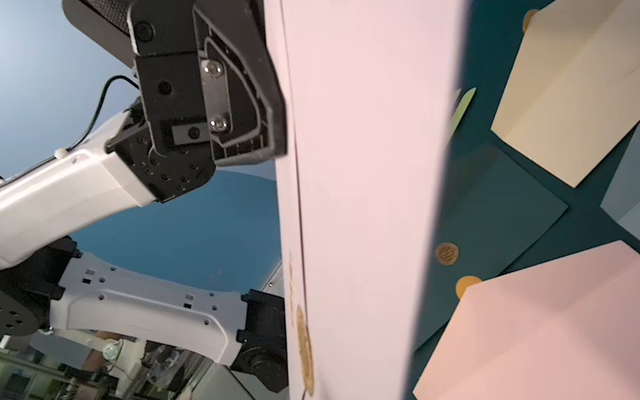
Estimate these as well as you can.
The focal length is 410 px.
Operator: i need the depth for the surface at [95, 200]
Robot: 32.0 centimetres
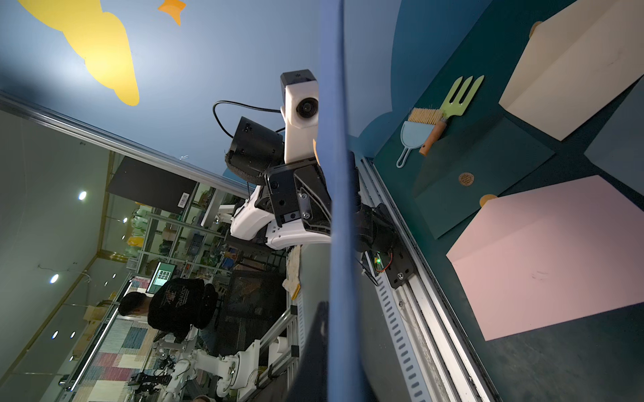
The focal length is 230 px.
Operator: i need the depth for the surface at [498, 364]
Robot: 30.7 centimetres
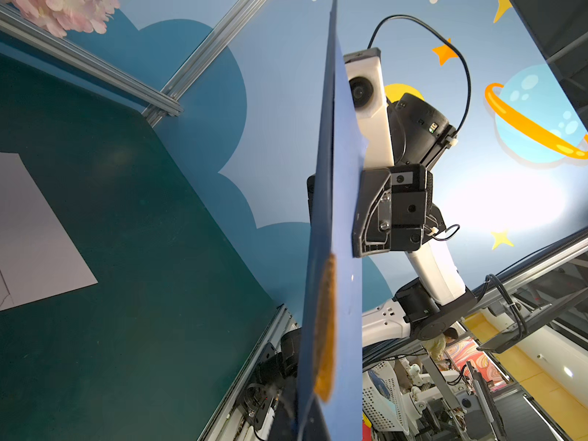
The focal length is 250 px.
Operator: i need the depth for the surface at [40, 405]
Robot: 24.0 centimetres
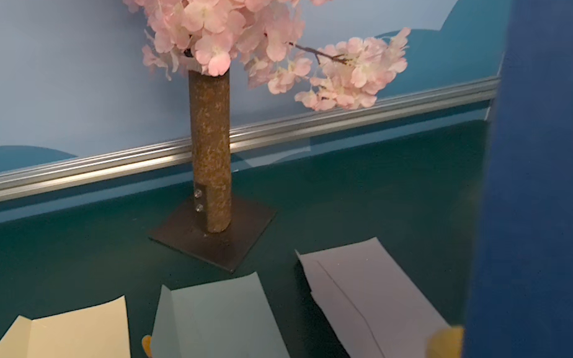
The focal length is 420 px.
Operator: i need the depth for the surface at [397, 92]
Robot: 77.7 centimetres
